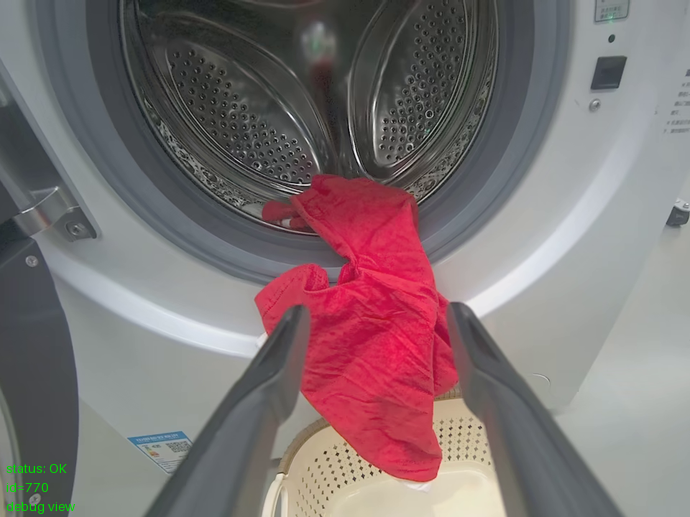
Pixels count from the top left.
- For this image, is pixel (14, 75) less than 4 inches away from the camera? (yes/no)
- no
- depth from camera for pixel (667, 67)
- ~7.7 inches
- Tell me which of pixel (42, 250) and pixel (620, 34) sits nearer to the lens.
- pixel (620, 34)
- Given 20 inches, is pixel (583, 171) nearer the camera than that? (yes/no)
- yes
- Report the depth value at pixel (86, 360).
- ~13.7 inches
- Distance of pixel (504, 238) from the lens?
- ~11.4 inches
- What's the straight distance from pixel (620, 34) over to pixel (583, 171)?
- ~3.6 inches
